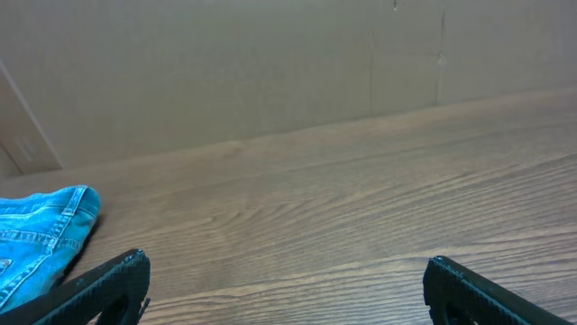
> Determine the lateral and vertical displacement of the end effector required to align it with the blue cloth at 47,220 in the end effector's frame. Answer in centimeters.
29.6 cm left; 14.7 cm down
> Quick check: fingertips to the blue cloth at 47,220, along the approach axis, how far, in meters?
0.216 m
